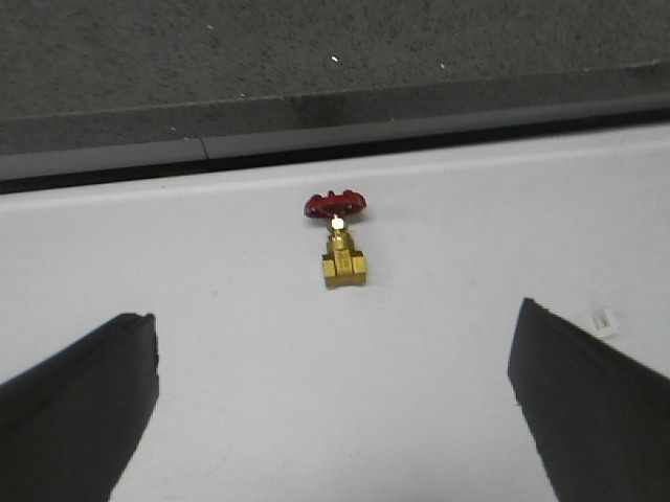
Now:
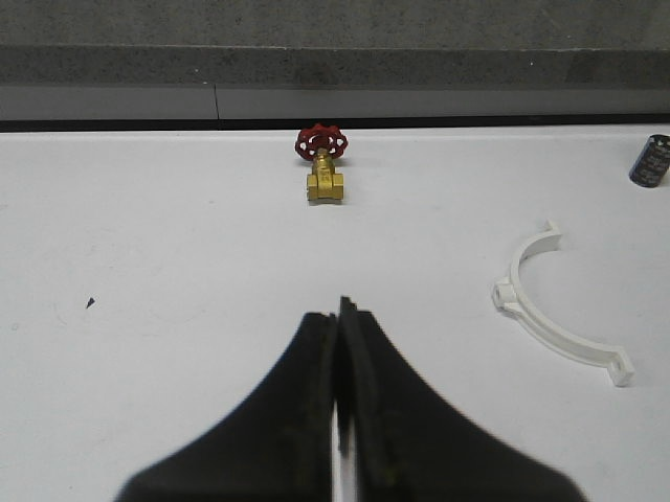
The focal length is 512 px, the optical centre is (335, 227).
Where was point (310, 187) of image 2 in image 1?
[328, 275]
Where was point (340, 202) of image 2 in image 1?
[362, 285]
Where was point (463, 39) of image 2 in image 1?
[509, 58]
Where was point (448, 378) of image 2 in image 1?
out of view
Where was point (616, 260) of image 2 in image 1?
out of view
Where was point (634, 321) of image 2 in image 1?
out of view
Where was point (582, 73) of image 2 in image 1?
[657, 82]
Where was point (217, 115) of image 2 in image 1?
[206, 156]
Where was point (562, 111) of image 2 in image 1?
[623, 111]
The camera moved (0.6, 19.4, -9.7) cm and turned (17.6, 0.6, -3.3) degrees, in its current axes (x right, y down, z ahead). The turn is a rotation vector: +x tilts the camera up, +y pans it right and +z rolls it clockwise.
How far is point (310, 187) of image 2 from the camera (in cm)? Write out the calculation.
Match in image 1: (328, 275)
Lens distortion: small
Without the rotation = (328, 275) rotated by (-17.6, -0.6, 3.3) degrees = (314, 443)
Parallax in y = 443 - 187 = 256 px
Pixels from centre = 443 - 227 = 216 px
Depth = (focal length * move down - pixels from centre * move ahead) / parallax = (512 * 19.4 - 216 * (-9.7)) / 256 = (9932.8 - (-2095.2)) / 256 = 12028 / 256 = 47.0 cm
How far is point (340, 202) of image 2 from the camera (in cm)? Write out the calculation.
Match in image 1: (362, 285)
Lens distortion: small
Without the rotation = (362, 285) rotated by (-17.6, -0.6, 3.3) degrees = (350, 457)
Parallax in y = 457 - 202 = 255 px
Pixels from centre = 457 - 227 = 230 px
Depth = (focal length * move down - pixels from centre * move ahead) / parallax = (512 * 19.4 - 230 * (-9.7)) / 255 = (9932.8 - (-2231)) / 255 = 12163.8 / 255 = 47.7 cm
